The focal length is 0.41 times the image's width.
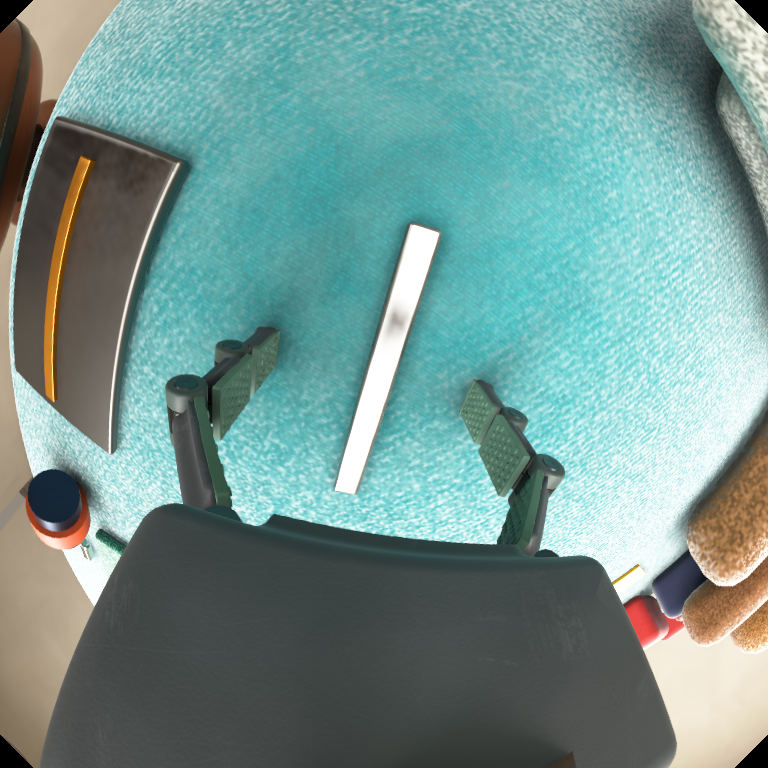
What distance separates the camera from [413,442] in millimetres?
203

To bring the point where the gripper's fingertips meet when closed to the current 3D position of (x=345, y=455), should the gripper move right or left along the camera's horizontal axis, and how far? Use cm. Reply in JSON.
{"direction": "left", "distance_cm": 2.0}

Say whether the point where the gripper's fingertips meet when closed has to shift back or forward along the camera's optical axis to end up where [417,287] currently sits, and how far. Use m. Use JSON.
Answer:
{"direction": "back", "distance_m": 0.020}

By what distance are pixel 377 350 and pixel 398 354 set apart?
11 millimetres

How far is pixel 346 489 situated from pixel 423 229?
6.73 inches

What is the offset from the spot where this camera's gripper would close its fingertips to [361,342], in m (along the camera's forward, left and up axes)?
(0.001, 0.007, 0.021)

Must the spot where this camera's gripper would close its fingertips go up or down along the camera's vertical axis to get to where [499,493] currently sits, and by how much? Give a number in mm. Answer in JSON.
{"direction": "down", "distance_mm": 50}

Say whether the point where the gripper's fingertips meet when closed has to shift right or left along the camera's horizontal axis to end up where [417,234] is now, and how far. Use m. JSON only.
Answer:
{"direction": "right", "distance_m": 0.021}

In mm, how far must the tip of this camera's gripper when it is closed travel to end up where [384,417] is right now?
33

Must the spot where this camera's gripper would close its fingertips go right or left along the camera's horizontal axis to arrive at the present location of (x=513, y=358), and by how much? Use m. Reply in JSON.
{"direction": "right", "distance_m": 0.083}

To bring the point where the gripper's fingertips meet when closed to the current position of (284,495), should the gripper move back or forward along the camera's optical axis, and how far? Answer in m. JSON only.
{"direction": "forward", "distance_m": 0.053}

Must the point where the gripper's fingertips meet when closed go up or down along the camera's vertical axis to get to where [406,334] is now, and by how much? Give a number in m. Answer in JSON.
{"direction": "up", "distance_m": 0.024}

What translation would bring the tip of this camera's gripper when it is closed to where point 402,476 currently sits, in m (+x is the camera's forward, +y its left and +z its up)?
(0.046, -0.018, -0.068)

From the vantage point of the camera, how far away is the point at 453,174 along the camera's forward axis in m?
0.131

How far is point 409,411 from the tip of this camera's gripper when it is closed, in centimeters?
3.5

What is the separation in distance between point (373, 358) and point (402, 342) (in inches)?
0.70

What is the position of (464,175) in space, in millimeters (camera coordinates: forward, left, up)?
(132, -41, 106)

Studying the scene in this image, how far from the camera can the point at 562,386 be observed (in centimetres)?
18.7

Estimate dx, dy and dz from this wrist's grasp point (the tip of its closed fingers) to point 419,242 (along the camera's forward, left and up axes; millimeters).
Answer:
(-30, -22, 67)

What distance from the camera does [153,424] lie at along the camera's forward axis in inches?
7.61
